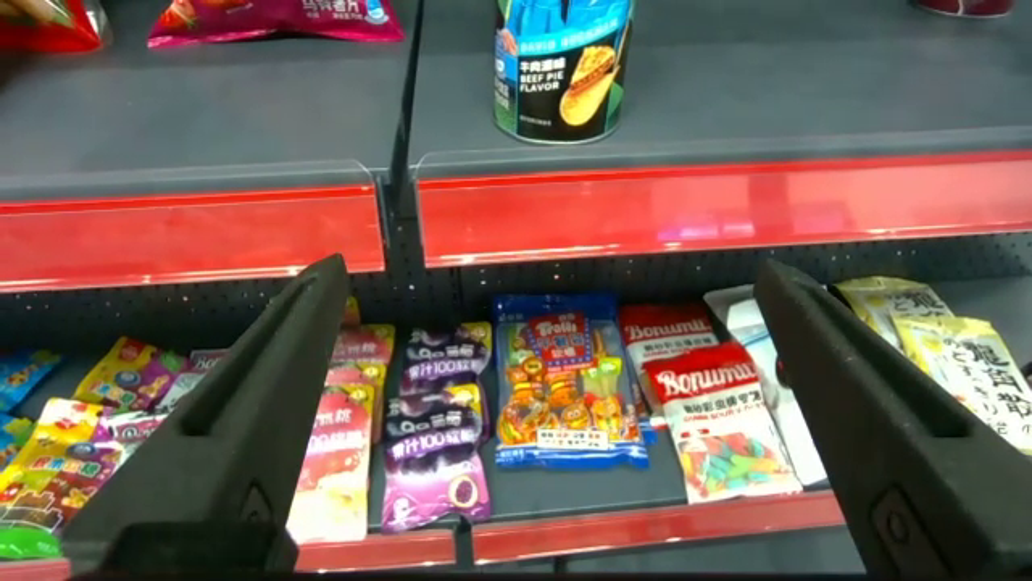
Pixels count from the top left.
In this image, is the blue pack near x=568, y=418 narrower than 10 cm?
nope

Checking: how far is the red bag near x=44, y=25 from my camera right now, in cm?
35

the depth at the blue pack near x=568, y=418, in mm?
579

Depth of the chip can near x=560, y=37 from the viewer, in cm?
22

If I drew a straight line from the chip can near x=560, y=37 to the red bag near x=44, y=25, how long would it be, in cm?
37

